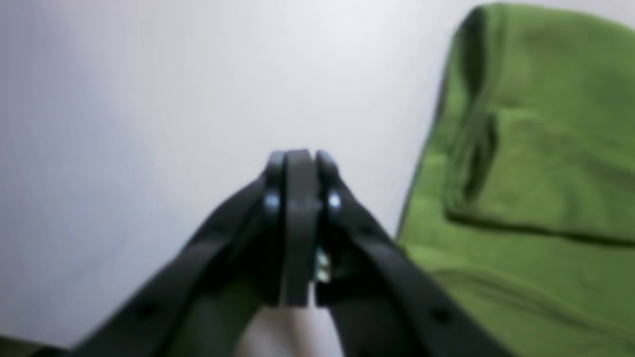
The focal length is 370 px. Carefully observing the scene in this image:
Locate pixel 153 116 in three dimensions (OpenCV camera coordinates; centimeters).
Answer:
(-7.9, -3.0, 17.3)

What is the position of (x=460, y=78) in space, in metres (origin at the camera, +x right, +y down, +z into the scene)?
(0.062, -0.043, 0.167)

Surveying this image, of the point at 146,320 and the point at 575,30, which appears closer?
the point at 146,320

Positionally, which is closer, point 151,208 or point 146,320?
point 146,320

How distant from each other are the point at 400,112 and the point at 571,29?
0.076m

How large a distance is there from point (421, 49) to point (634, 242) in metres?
0.133

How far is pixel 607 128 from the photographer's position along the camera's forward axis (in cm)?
17.1

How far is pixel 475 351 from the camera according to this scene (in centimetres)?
5.7

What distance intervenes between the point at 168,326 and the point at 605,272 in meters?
0.202

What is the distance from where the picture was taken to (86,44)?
171 millimetres

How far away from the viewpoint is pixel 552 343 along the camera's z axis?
0.180m

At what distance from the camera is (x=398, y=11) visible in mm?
165

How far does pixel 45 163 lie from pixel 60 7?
7.6cm

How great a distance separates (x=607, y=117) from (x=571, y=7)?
50mm

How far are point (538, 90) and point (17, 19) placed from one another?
245 millimetres

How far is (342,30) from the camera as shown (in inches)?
6.57

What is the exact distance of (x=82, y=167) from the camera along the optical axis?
0.176m

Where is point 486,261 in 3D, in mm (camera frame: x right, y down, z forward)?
(78, 39, 173)

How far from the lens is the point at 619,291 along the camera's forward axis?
0.590 ft

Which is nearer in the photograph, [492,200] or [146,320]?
[146,320]

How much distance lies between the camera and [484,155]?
6.56 inches
